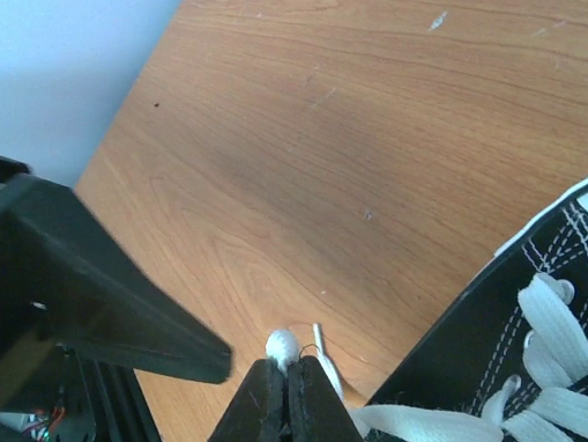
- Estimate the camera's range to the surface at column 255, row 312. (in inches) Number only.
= 11.3
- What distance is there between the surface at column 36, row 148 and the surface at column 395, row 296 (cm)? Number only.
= 57.9
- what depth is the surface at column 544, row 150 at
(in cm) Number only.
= 20.0
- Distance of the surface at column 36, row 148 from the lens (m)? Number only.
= 0.612
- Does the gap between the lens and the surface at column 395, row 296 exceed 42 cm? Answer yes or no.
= No
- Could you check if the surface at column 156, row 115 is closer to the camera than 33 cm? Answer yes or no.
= No
